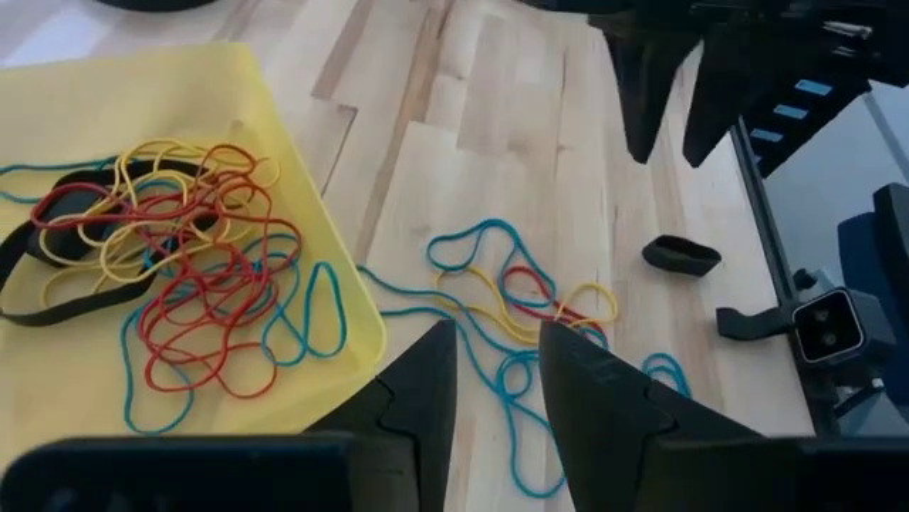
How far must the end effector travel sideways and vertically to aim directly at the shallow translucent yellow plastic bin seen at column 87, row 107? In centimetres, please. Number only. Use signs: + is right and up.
[-26.1, +4.8]
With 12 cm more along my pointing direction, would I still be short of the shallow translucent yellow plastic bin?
Yes.
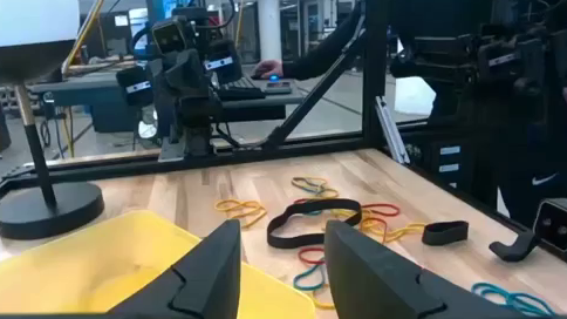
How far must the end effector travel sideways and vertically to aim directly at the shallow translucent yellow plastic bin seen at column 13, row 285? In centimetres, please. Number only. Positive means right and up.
[-21.8, -15.2]
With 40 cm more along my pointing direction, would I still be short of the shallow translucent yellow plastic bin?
No.
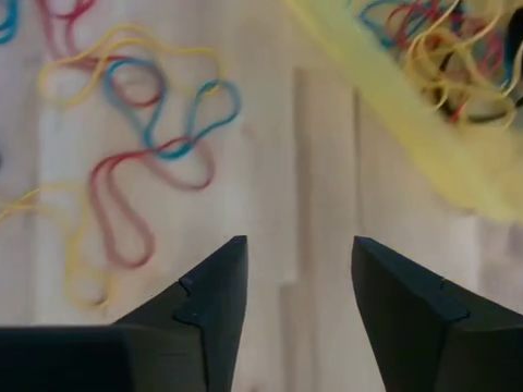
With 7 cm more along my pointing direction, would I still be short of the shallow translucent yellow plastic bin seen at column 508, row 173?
Yes.
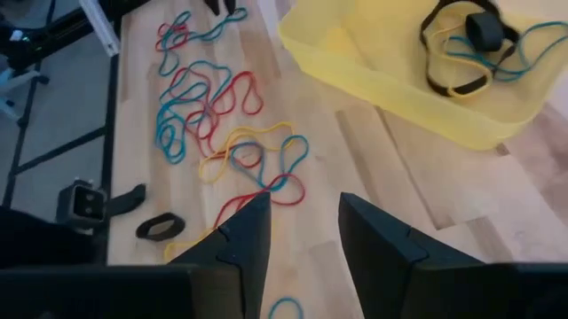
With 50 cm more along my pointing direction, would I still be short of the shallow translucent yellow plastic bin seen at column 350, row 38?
No.
